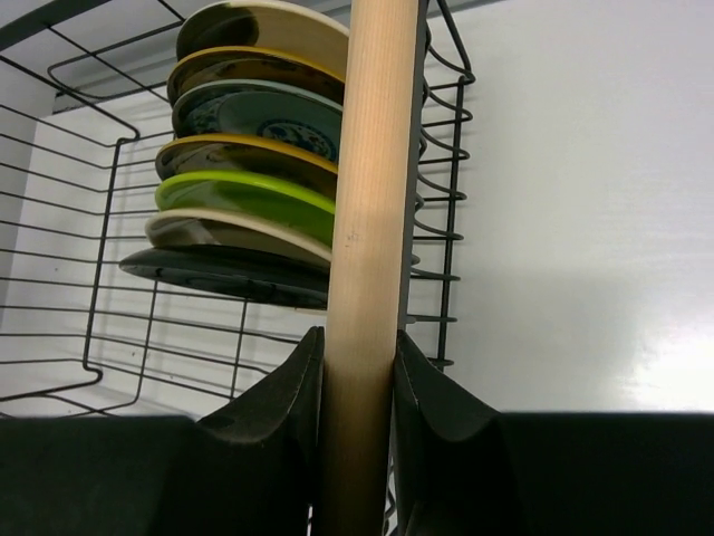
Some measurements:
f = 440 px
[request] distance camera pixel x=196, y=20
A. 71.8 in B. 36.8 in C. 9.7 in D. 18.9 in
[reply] C
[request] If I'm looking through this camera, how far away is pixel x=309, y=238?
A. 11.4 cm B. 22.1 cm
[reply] B
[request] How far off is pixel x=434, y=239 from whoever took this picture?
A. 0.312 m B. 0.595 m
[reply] A
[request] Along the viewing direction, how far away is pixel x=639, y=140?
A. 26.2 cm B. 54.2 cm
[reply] A
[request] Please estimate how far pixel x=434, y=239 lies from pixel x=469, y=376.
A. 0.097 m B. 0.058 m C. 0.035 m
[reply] A
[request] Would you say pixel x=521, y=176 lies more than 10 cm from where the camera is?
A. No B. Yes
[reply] B
